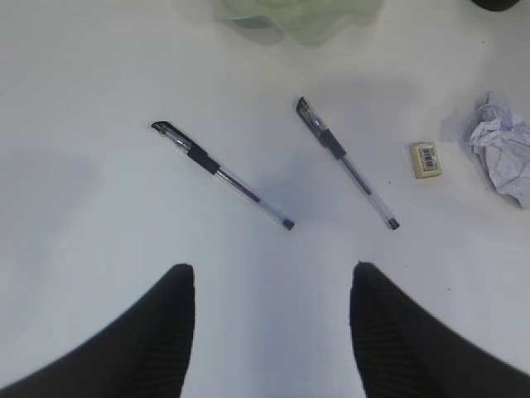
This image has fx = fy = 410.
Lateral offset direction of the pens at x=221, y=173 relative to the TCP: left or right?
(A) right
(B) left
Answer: B
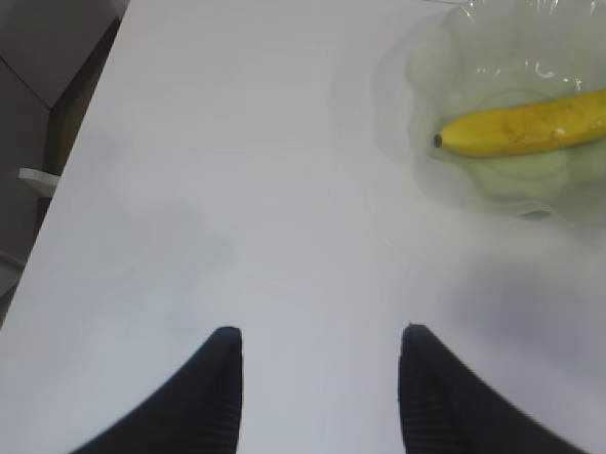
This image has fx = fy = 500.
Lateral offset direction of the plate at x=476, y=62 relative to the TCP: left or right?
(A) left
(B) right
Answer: B
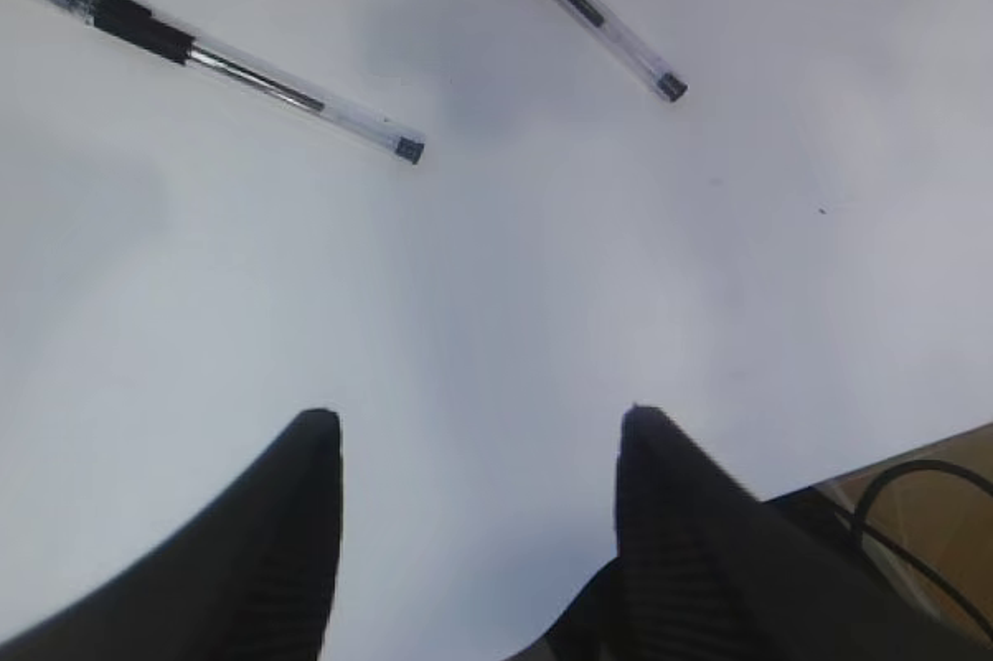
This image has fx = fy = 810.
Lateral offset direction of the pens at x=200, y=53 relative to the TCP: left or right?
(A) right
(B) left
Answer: B
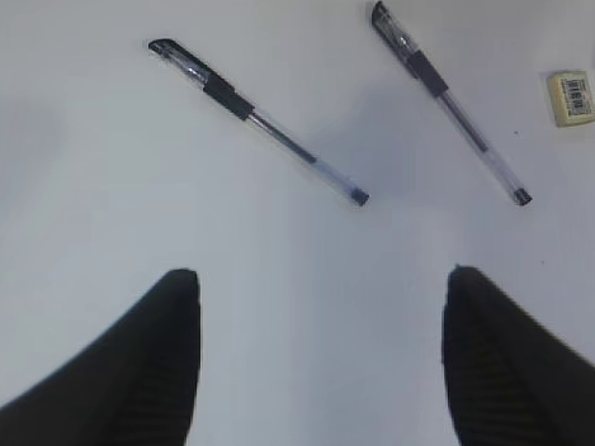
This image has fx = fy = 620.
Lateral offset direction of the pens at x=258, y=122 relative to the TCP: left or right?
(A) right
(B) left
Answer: B
